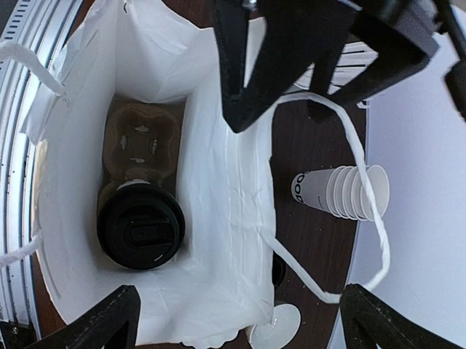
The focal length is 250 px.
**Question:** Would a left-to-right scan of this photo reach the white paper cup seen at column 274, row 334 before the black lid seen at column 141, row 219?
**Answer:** no

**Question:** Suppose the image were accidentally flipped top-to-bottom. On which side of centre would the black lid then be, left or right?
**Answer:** left

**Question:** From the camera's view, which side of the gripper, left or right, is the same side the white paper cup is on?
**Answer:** right

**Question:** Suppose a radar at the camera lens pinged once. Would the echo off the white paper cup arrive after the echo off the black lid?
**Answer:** yes

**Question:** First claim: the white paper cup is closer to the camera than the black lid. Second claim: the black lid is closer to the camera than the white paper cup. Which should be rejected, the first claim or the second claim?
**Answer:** the first claim

